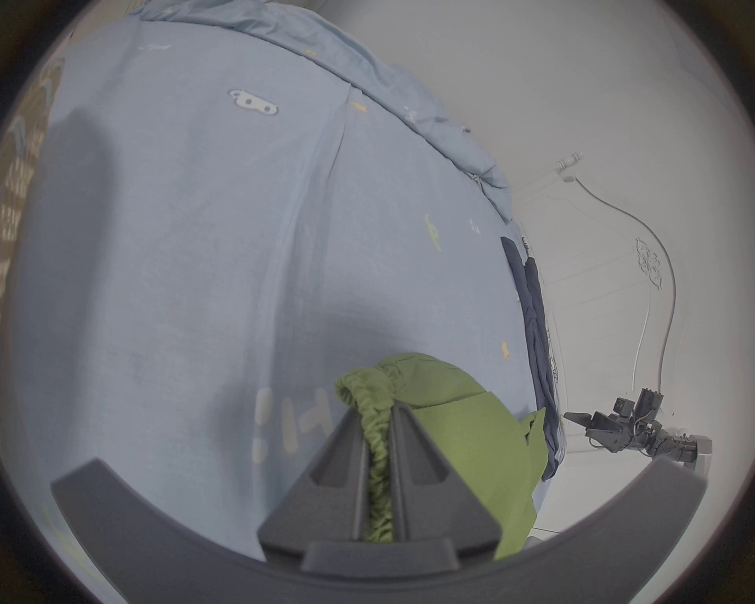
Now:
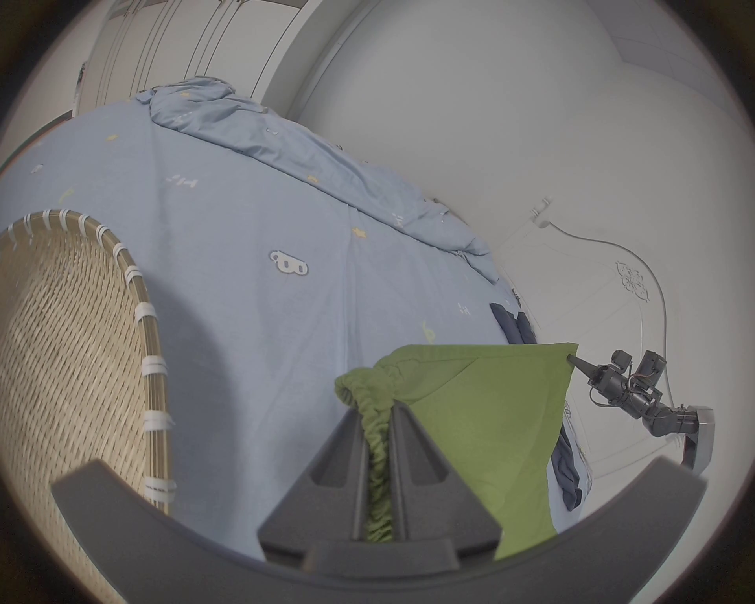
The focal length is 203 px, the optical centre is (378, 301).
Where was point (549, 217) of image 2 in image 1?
[576, 173]
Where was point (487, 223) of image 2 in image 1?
[507, 165]
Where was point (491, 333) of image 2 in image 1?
[500, 266]
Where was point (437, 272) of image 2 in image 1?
[449, 180]
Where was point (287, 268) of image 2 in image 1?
[248, 105]
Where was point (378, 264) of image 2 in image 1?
[377, 138]
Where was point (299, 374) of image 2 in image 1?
[216, 212]
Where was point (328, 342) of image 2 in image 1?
[279, 184]
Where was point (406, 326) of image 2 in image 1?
[404, 209]
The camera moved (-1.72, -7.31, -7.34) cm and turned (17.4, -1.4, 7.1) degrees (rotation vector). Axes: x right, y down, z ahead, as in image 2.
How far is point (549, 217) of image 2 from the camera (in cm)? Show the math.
Same point in image 1: (576, 173)
Lens distortion: too large to triangulate
Depth by eye ≈ 92.6 cm
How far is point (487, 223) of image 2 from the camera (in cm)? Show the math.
Same point in image 1: (507, 165)
Lens distortion: too large to triangulate
Depth by eye ≈ 134.9 cm
